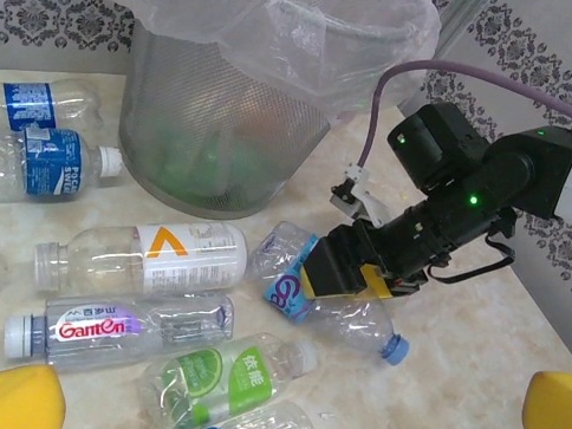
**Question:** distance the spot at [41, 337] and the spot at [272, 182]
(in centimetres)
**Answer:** 27.6 cm.

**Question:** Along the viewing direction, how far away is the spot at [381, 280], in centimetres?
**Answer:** 49.4 cm.

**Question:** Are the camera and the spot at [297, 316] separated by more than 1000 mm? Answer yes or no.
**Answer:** No.

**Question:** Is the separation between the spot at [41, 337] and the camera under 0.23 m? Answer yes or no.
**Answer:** No.

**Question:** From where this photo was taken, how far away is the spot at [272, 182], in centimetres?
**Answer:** 52.6 cm.

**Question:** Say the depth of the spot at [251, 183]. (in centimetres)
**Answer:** 50.7 cm.

